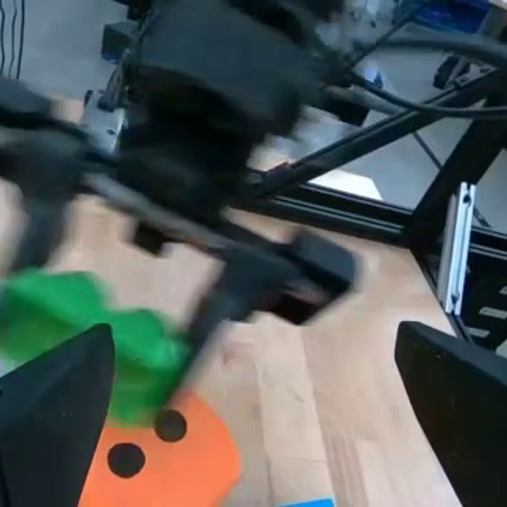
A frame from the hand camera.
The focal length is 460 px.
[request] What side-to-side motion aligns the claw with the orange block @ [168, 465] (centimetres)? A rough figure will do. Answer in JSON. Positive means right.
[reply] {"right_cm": -3}
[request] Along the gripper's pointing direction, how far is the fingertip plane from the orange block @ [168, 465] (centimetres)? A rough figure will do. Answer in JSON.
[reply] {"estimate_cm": 7}
